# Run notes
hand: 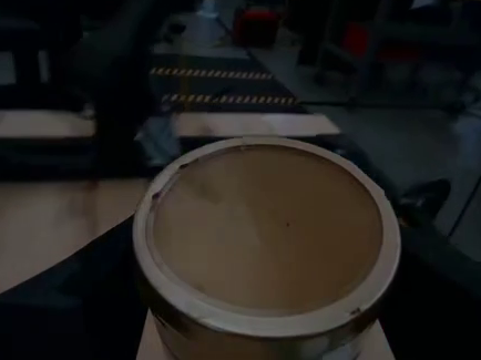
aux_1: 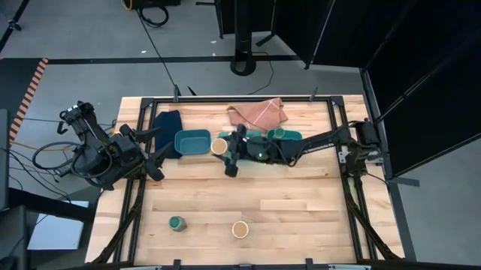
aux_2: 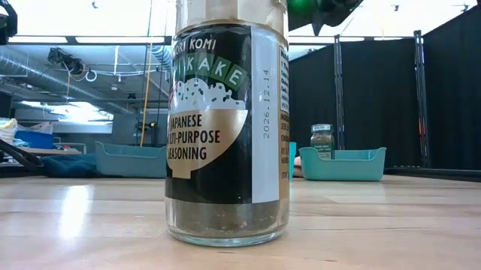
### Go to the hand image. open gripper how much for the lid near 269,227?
58 mm

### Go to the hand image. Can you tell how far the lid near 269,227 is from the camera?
94 mm

